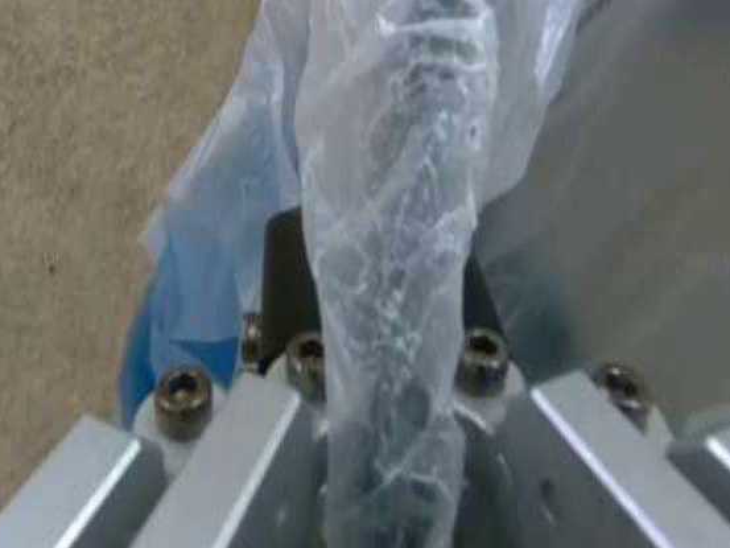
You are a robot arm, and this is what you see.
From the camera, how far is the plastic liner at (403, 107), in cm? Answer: 9.8 cm
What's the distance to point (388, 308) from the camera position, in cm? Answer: 10.0 cm
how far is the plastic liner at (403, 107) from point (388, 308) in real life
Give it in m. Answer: 0.023 m
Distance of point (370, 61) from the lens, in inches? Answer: 3.9 in
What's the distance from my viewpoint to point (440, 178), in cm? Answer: 9.9 cm
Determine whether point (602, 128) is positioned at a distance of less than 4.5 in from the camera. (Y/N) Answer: N
